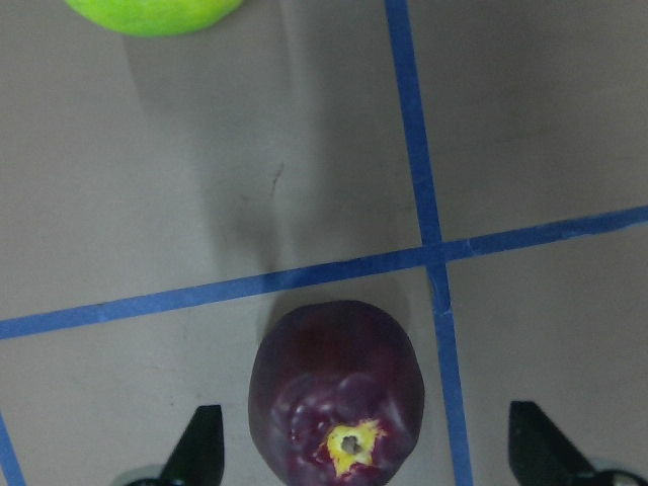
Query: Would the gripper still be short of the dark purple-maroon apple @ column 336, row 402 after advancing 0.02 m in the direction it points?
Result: Nope.
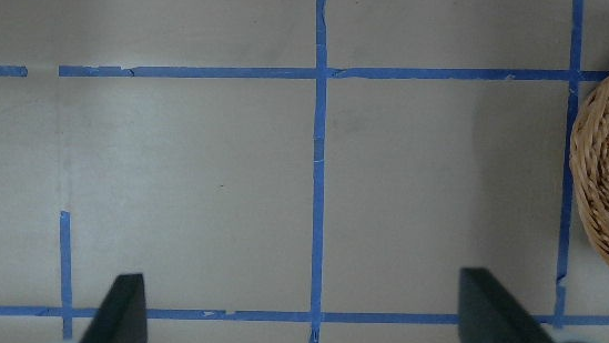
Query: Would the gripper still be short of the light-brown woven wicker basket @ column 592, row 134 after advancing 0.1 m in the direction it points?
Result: Yep.
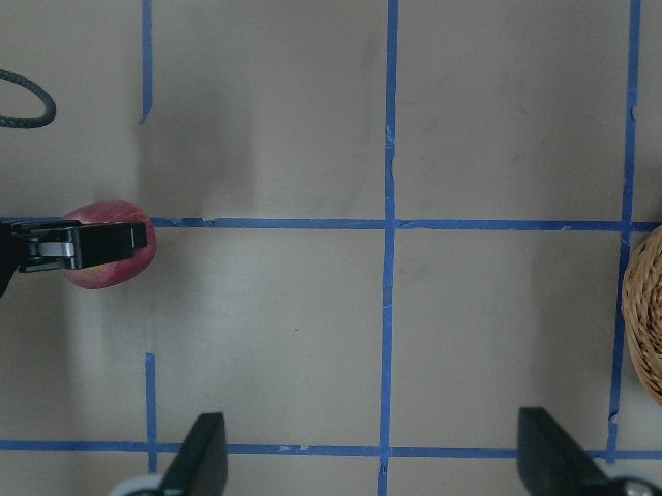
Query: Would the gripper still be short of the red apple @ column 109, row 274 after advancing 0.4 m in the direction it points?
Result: Nope.
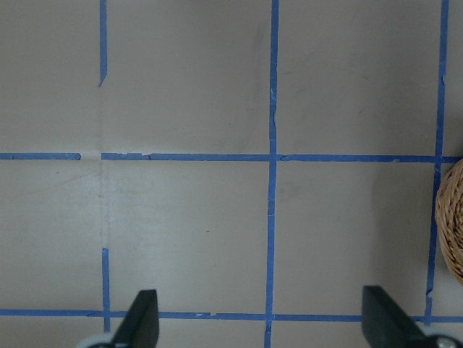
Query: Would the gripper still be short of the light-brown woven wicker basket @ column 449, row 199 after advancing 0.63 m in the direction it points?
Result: Nope.
